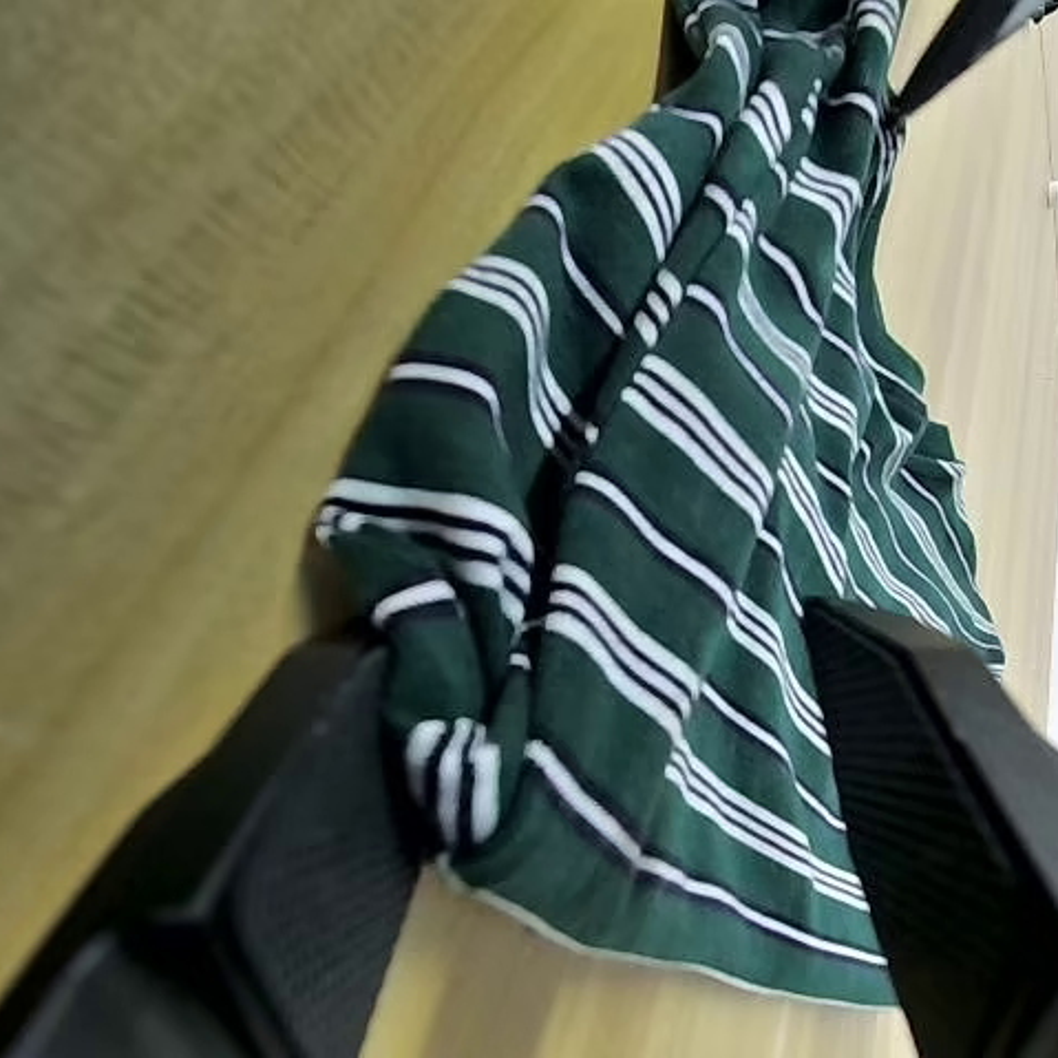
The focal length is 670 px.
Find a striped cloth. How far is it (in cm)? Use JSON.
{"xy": [650, 434], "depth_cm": 11.1}
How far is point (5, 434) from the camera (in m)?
0.072
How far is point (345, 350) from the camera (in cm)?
9.3
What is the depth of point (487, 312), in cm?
10.1
